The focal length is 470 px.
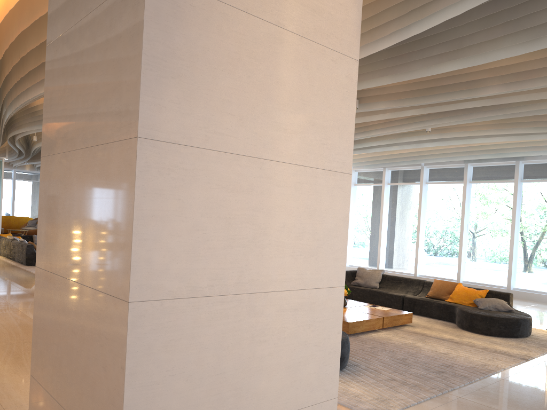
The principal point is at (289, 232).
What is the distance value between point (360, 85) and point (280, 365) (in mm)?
5172

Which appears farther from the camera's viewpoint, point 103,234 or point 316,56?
point 316,56

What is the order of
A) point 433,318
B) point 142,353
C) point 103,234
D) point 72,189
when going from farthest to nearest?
point 433,318 → point 72,189 → point 103,234 → point 142,353

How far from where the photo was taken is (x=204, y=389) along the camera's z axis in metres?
2.05

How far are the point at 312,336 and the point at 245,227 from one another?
738 millimetres

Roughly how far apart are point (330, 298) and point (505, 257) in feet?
37.1

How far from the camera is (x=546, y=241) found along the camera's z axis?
38.5 feet

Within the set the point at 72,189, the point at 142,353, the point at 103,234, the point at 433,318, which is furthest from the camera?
the point at 433,318

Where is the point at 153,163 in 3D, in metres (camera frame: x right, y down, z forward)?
(-0.53, -0.27, 1.83)

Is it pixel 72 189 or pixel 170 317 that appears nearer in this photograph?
pixel 170 317

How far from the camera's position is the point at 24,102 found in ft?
30.4

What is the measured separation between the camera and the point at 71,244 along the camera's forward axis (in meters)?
2.28

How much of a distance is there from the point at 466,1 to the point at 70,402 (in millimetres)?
4211

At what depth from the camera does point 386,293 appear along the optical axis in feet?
30.2

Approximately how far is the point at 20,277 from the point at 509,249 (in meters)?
11.8

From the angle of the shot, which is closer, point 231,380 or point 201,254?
point 201,254

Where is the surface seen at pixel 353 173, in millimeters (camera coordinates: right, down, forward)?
(2184, -2000, 16169)

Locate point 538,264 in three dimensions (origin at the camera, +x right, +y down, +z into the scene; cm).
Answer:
(622, 81, 1187)

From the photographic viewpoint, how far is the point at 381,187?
1548cm

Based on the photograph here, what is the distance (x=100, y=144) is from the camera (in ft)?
6.72

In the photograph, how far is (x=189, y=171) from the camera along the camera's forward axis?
6.36ft

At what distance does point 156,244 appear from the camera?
1.86m

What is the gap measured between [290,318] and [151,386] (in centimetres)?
76
